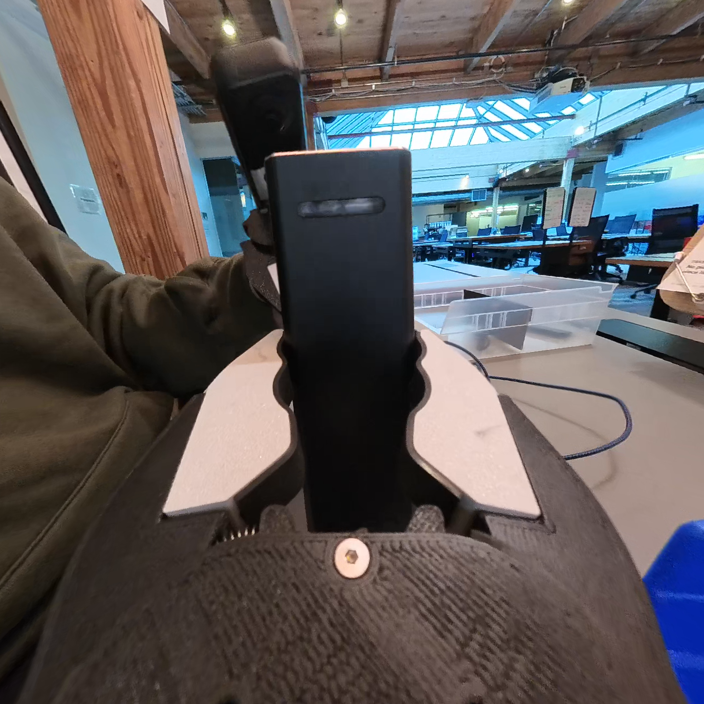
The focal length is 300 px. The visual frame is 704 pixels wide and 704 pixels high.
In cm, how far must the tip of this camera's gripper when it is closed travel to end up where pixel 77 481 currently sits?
22.6

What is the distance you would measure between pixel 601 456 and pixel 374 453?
255 millimetres

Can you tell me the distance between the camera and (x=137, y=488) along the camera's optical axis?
0.064 m

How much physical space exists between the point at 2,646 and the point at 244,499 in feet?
0.762

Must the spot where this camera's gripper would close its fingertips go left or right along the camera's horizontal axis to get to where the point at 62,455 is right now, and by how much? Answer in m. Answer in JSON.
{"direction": "left", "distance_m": 0.203}

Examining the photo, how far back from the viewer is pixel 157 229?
2.579ft

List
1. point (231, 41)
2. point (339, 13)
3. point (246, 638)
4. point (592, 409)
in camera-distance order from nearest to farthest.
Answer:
point (246, 638)
point (592, 409)
point (339, 13)
point (231, 41)

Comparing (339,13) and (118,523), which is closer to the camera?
(118,523)

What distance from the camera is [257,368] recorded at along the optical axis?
0.333 ft

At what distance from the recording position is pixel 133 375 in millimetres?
336

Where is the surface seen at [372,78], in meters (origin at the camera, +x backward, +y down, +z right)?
(-4.517, -4.186, 0.317)

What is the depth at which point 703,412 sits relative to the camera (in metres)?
0.306

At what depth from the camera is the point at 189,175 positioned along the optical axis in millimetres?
865

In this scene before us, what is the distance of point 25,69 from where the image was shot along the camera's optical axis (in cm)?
226.5

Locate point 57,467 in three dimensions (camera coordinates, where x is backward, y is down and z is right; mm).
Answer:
(-200, 78, -200)

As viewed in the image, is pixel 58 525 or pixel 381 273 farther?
pixel 58 525

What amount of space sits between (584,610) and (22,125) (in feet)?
12.096

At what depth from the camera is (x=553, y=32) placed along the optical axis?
4.016 metres

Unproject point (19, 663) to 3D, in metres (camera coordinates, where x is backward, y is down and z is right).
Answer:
(-0.169, 0.178, -0.190)

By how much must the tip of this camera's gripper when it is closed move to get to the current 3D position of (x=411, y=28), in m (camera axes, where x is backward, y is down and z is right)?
(-3.629, -4.131, 0.761)

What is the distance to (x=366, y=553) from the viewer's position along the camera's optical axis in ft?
0.168

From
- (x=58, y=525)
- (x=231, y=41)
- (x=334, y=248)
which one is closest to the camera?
(x=334, y=248)

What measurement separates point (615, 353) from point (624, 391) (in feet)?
0.468

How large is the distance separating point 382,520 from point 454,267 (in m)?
1.554

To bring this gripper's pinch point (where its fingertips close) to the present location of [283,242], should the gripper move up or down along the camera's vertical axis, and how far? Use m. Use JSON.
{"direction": "up", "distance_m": 0.029}

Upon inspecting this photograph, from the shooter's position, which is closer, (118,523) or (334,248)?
(118,523)

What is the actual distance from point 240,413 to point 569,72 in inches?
246.66
